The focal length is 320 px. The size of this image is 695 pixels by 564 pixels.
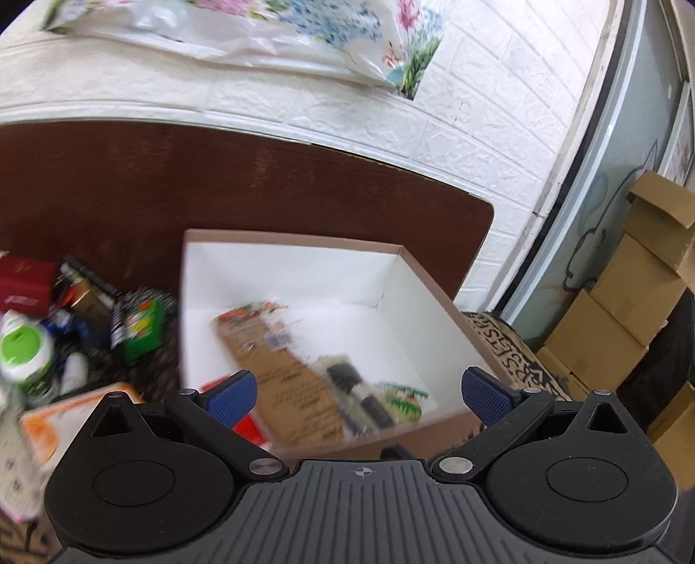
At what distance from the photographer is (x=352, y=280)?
47.0 centimetres

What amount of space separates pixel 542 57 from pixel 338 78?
0.43 m

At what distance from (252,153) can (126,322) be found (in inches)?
9.08

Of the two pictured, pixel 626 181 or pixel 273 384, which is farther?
pixel 626 181

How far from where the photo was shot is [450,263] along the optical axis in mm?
559

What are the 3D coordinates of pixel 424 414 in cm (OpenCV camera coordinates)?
(7.7, 14.6, 37.2)

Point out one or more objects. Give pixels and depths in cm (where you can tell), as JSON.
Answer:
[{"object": "clear bag", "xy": [356, 391]}, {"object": "red box", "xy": [22, 282]}, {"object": "brown snack packet", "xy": [278, 373], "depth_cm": 33.1}, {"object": "orange-and-white carton", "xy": [52, 425]}, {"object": "green-lidded bottle", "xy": [22, 347]}, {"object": "small green-printed sachet", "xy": [404, 397], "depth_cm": 37.2}]

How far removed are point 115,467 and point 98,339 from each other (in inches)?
10.62

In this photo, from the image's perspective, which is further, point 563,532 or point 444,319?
point 444,319

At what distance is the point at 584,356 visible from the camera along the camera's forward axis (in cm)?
100.0

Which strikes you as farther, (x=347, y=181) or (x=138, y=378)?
(x=347, y=181)

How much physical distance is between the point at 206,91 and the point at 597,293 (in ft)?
4.13

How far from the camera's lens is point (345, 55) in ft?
0.94

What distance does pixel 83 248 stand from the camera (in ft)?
0.89

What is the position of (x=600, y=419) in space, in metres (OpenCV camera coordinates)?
(0.073, 0.038, 0.073)

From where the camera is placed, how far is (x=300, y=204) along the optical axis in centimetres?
37.8

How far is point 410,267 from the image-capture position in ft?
1.48

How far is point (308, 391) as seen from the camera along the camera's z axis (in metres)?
0.32
